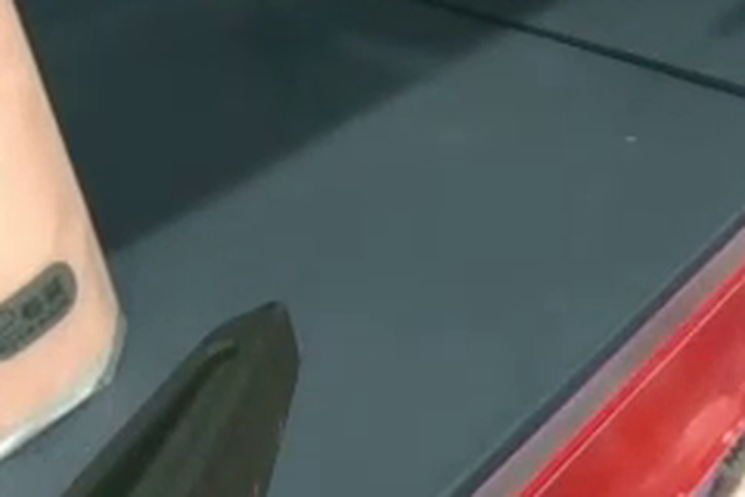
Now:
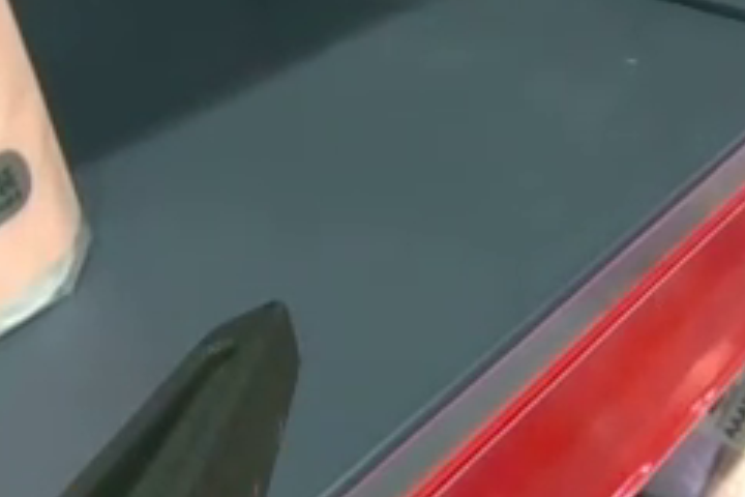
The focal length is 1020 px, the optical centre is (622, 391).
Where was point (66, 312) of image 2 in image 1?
[106, 402]
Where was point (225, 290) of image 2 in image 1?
hidden
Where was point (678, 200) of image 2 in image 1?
[674, 287]
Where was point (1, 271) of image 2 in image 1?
[48, 371]
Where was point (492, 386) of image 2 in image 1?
[503, 478]
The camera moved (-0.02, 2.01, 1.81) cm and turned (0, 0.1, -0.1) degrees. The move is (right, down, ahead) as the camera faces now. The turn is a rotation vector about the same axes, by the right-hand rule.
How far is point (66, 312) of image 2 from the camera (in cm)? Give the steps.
Match in image 1: (106, 402)
Lens distortion: small
With the camera's turn undone = (106, 402) rotated by (0, -0.1, 0.1) degrees = (104, 401)
Shift in y = 401 - 312 = 89 px
Pixels from centre = 401 - 391 = 10 px
Depth = (focal length × move down - pixels from centre × move ahead) / shift = (1020 × 2.01 - 10 × 1.81) / 89 = (2050.2 - 18.1) / 89 = 2032.1 / 89 = 22.8 cm
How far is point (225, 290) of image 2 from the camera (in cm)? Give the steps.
Match in image 1: hidden, so can't triangulate
Depth ≈ 22.7 cm
